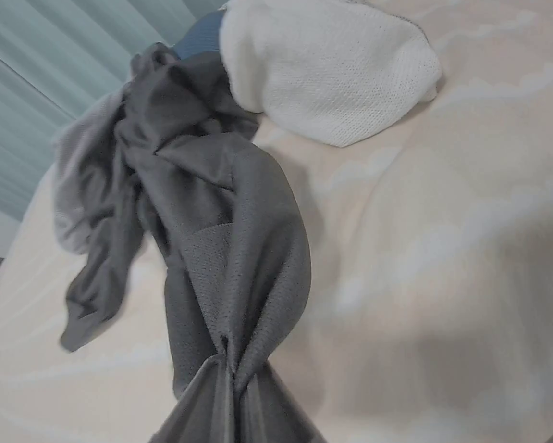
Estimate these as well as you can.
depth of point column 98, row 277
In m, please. 0.207 m.
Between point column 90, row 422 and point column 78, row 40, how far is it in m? 1.610 m.
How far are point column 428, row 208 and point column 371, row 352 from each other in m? 0.075 m.
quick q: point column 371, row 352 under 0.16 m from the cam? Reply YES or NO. YES.
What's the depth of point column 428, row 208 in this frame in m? 0.120 m.
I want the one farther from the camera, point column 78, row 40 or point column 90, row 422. Point column 78, row 40.
